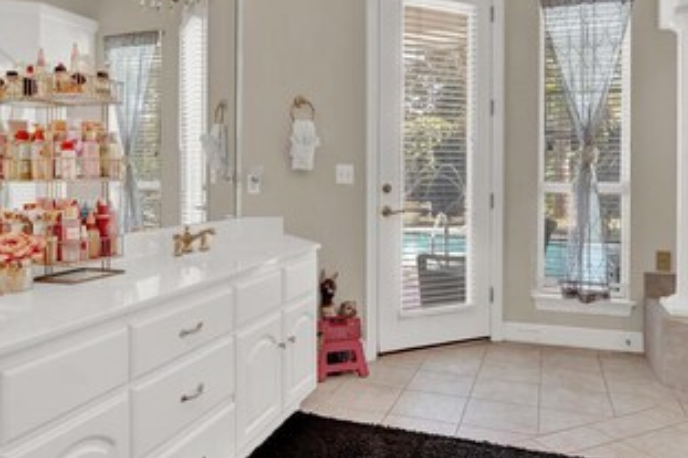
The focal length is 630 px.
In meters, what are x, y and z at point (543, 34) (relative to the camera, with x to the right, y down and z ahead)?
(1.24, -1.22, 3.84)

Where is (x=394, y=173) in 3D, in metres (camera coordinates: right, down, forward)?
(0.29, -0.34, 3.68)

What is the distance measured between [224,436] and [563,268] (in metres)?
2.54

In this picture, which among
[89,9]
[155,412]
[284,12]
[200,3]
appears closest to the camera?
[155,412]

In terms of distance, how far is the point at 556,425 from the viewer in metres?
2.86

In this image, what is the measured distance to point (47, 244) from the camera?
1.93 metres

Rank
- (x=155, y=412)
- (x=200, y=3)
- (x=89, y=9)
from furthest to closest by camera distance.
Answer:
(x=200, y=3)
(x=89, y=9)
(x=155, y=412)

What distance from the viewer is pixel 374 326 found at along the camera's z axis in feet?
12.1

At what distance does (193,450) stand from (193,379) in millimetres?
213

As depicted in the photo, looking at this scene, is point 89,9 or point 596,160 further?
point 596,160

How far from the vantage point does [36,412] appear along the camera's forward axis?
53.4 inches

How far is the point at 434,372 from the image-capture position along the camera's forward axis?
11.5 ft

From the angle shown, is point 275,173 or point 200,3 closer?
point 200,3

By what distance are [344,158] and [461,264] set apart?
102 cm

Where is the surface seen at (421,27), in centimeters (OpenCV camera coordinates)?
(46, -121, 366)

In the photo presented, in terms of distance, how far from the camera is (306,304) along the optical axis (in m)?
2.81

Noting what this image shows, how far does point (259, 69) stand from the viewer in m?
3.20

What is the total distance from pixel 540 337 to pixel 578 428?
48.6 inches

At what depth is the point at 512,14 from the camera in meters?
3.90

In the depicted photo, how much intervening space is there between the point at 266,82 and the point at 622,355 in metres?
2.60

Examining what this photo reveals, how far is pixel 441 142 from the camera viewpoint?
377cm

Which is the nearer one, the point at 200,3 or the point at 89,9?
the point at 89,9

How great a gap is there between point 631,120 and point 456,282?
1419mm
